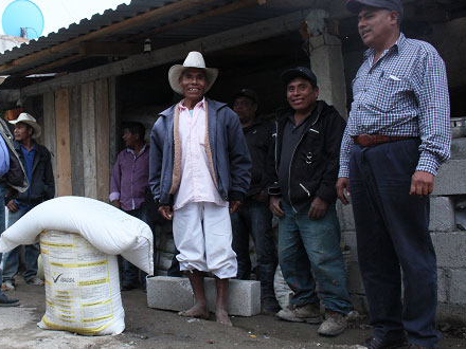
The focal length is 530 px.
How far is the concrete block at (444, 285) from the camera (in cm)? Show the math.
Edge pixels: (443, 269), (443, 302)
Physical size ≈ 26.5 cm
Apparent size = 302 - 269 = 33 px
Depth = focal length · physical size / apparent size = 530 · 26.5 / 33 = 425.6 cm
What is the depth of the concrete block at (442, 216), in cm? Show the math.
Edge pixels: (442, 196), (442, 231)
Physical size ≈ 28.1 cm
Apparent size = 231 - 196 = 35 px
Depth = focal length · physical size / apparent size = 530 · 28.1 / 35 = 425.5 cm
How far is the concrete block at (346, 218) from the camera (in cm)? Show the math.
Edge pixels: (340, 202), (344, 231)
Physical size ≈ 25.7 cm
Apparent size = √((344 - 340)² + (231 - 202)²) = 29 px
Depth = focal length · physical size / apparent size = 530 · 25.7 / 29 = 469.7 cm
